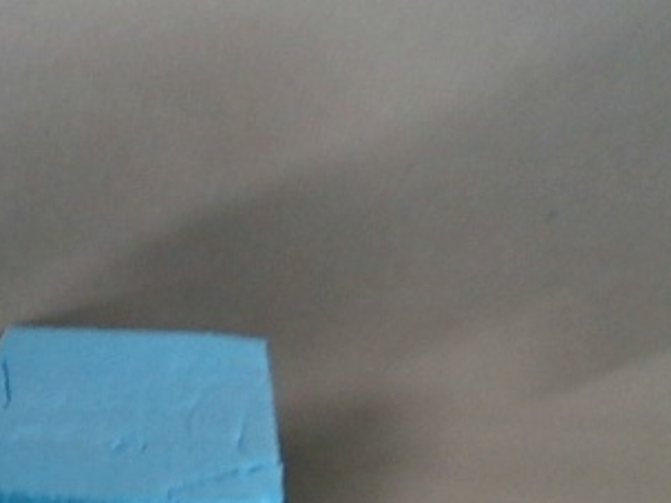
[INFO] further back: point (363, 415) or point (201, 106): Point (363, 415)
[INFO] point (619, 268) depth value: 20.3 cm
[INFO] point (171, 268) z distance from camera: 18.7 cm
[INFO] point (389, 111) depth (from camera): 18.2 cm
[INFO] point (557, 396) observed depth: 21.4 cm
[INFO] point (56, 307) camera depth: 18.7 cm
